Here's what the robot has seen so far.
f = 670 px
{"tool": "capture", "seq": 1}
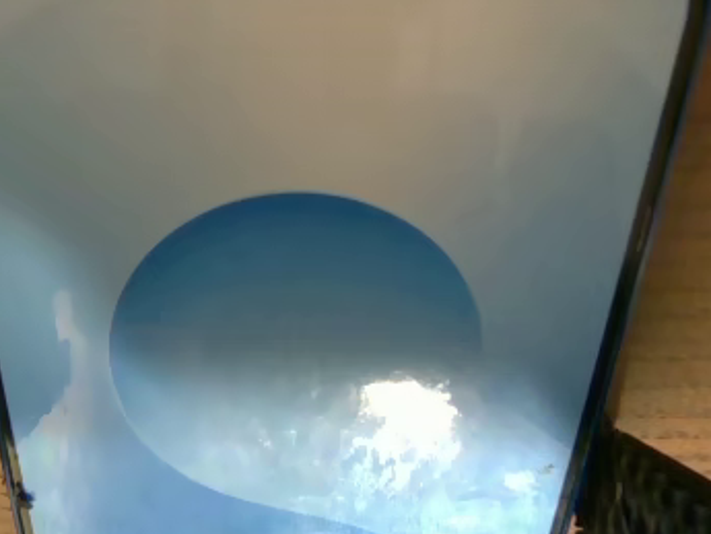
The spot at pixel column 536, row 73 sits 6.9cm from the camera.
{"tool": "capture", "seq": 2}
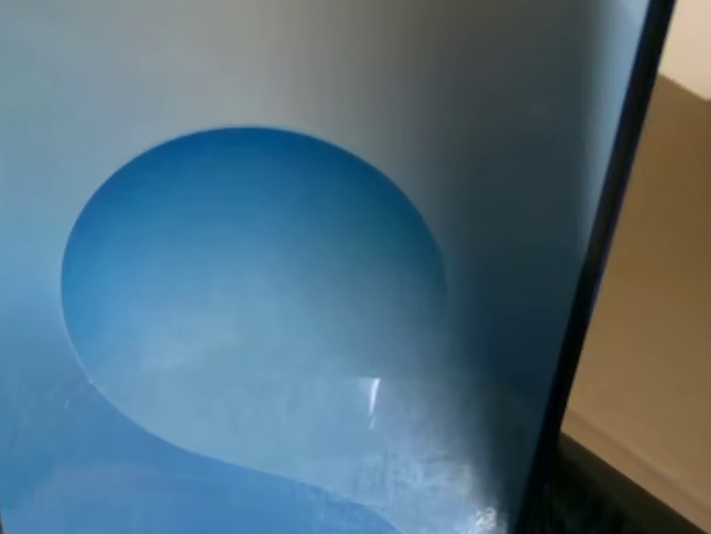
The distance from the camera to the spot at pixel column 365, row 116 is 6.7cm.
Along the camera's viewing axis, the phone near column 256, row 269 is 7.4cm out.
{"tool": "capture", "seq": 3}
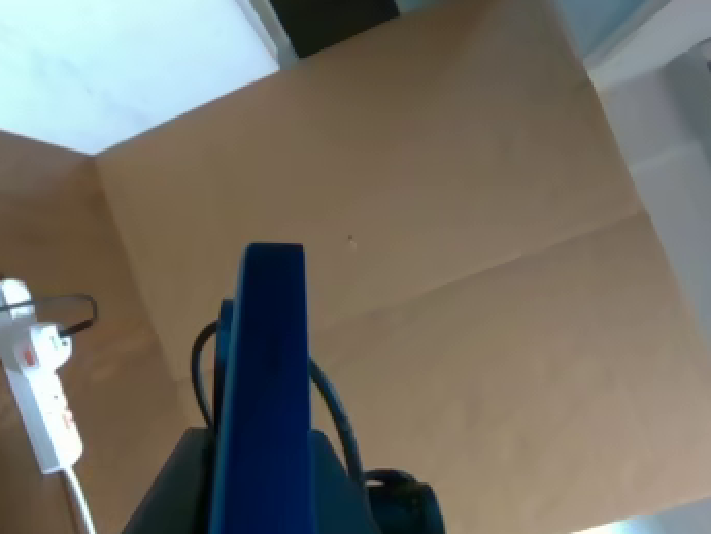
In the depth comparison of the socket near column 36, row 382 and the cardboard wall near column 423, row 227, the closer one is the socket.
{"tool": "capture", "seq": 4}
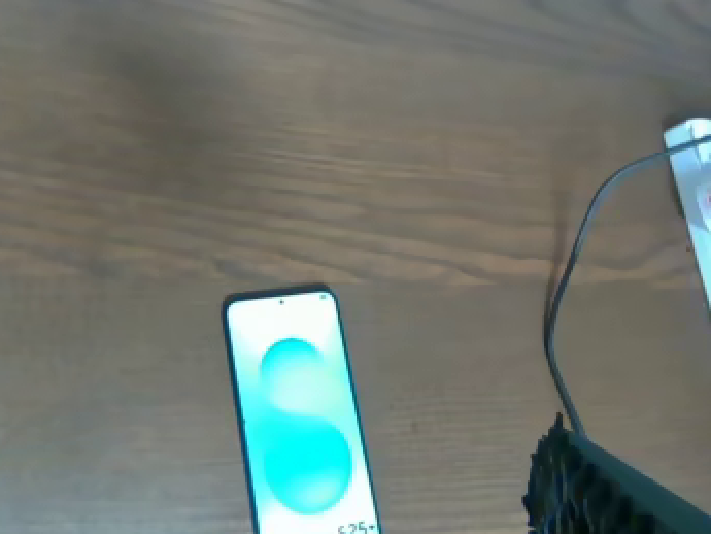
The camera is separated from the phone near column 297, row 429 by 40.4cm.
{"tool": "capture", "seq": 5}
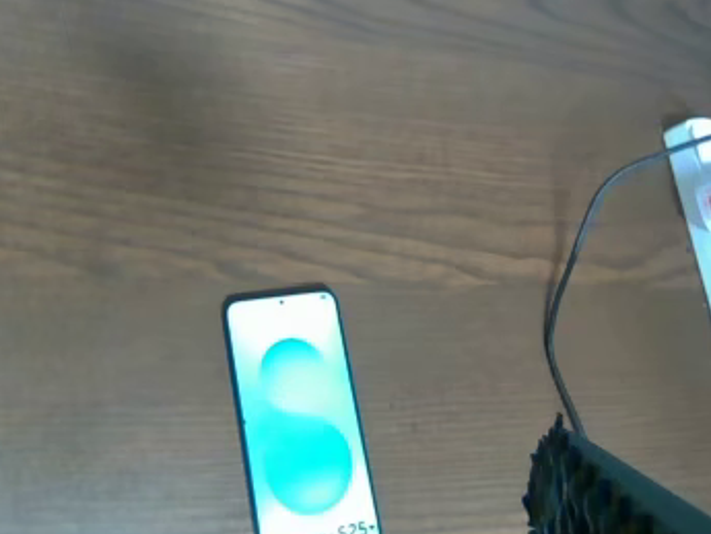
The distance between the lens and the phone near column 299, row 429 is 40.5cm.
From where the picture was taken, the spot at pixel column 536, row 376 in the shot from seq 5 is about 49.7cm away.
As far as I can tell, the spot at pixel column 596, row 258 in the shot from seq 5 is 55.0cm from the camera.
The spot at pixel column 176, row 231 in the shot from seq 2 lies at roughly 7.1cm from the camera.
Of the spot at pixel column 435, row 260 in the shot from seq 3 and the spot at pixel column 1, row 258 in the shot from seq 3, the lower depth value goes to the spot at pixel column 1, row 258 in the shot from seq 3.
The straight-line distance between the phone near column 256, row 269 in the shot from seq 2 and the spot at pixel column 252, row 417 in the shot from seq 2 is 2.1cm.
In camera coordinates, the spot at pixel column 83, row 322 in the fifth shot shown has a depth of 37.2cm.
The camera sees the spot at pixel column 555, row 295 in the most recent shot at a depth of 52.2cm.
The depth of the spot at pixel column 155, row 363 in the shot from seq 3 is 106.0cm.
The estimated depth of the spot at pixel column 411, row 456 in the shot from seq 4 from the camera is 44.0cm.
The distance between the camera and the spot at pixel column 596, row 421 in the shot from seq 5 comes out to 50.8cm.
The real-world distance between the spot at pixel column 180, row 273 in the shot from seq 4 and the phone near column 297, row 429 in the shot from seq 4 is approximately 11.8cm.
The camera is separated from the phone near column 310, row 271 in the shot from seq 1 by 7.6cm.
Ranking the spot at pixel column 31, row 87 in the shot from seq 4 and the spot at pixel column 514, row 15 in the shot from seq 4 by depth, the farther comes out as the spot at pixel column 514, row 15 in the shot from seq 4.
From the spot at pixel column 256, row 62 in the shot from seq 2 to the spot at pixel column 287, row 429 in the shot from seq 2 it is 4.6cm.
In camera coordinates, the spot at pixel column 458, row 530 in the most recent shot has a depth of 44.1cm.
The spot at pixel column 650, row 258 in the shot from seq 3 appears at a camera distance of 100.2cm.
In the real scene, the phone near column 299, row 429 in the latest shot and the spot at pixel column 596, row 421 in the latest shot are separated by 22.8cm, point to point.
